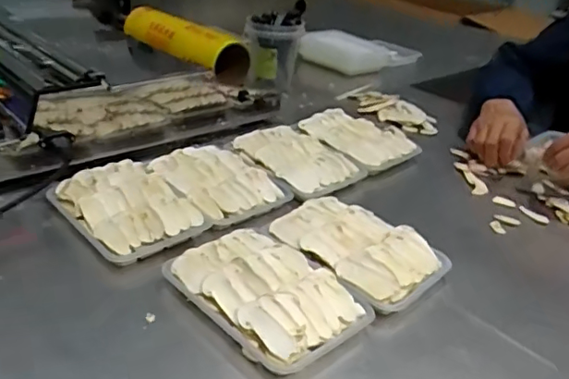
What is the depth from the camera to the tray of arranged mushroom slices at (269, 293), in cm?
54.5
